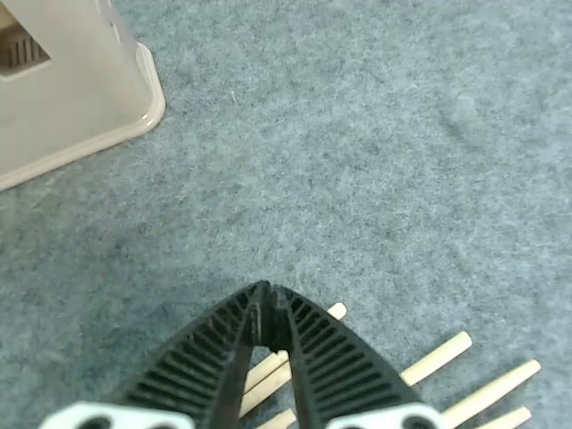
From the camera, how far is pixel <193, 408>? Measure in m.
0.074
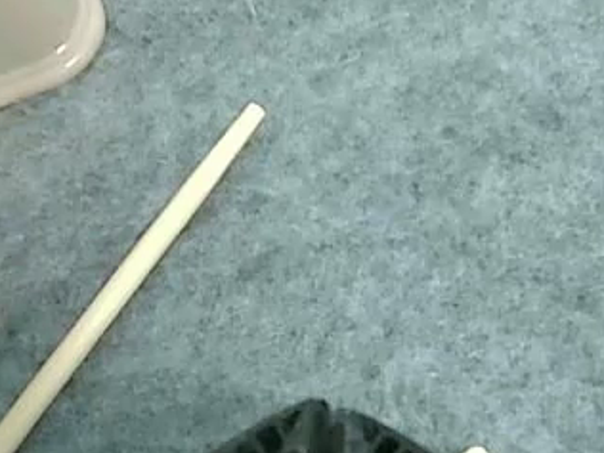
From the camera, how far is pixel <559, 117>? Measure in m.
0.191
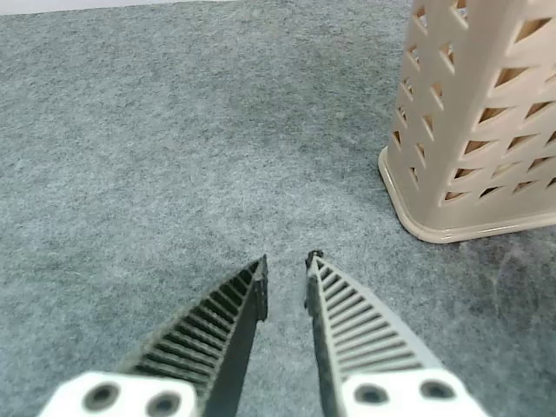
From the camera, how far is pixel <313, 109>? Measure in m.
0.271
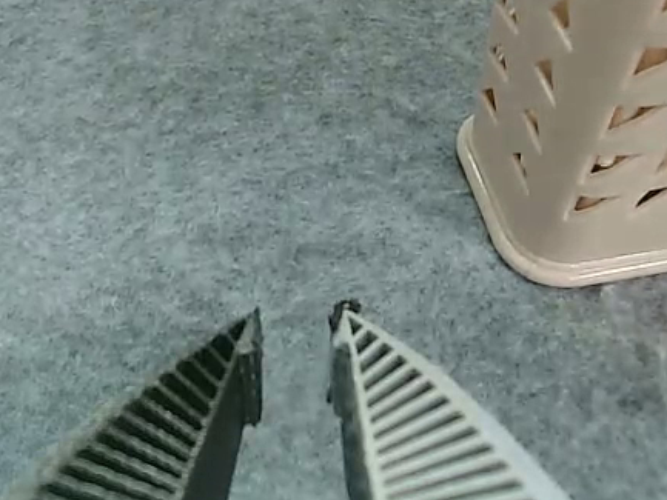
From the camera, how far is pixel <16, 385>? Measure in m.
0.189
